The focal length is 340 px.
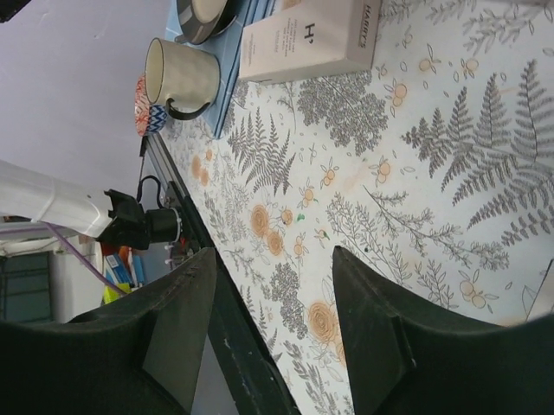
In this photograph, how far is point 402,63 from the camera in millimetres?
255

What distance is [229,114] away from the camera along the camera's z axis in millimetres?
478

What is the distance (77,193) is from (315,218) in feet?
1.20

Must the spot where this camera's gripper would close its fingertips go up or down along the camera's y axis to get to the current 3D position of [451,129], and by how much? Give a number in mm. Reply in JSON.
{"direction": "up", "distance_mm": 74}

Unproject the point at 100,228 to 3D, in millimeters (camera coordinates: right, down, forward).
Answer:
(-273, 27, 523)

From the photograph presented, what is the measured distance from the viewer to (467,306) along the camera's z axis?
0.729 feet

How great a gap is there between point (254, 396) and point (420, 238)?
1.086 feet

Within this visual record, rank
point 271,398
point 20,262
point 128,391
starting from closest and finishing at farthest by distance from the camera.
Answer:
point 128,391 → point 271,398 → point 20,262

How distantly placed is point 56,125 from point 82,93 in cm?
9.1

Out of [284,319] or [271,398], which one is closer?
[284,319]

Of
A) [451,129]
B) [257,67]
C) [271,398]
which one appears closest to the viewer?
[451,129]

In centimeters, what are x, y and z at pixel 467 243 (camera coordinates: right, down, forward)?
(12.4, 2.1, 22.1)

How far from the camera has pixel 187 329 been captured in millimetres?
101

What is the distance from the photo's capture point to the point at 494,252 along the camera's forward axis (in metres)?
0.21

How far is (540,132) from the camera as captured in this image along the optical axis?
187mm

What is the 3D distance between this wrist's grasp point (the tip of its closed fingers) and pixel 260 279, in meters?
0.29

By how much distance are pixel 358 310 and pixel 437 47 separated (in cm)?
21.1

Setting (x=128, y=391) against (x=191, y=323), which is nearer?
(x=128, y=391)

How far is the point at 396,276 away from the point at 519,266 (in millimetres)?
87

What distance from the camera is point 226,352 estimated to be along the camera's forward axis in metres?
0.51

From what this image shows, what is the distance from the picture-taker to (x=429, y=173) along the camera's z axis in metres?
0.24

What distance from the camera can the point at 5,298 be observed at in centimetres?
226.7

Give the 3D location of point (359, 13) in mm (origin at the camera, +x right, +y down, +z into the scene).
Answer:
(63, -151, 258)

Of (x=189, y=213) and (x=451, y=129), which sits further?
(x=189, y=213)

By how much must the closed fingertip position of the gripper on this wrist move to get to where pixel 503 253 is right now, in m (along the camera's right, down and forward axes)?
(0.138, 0.007, 0.054)

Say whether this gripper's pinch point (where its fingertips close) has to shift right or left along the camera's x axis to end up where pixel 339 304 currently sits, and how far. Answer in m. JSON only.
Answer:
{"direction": "right", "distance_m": 0.026}

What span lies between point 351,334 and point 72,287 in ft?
9.46
